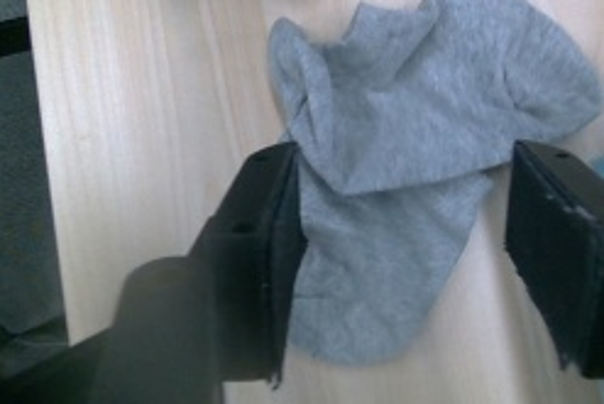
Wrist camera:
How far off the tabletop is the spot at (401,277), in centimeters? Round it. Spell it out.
two centimetres

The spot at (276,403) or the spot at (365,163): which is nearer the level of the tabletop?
the spot at (276,403)

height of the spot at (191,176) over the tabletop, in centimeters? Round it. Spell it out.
zero centimetres

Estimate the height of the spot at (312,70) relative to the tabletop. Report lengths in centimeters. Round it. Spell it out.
two centimetres

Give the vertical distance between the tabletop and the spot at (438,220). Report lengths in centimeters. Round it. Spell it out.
two centimetres

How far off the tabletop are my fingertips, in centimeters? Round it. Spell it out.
eleven centimetres

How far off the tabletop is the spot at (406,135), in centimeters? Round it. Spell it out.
two centimetres

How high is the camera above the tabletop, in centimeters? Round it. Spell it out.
twenty-two centimetres

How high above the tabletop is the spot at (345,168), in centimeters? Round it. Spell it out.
three centimetres

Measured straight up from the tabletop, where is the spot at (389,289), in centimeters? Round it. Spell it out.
two centimetres

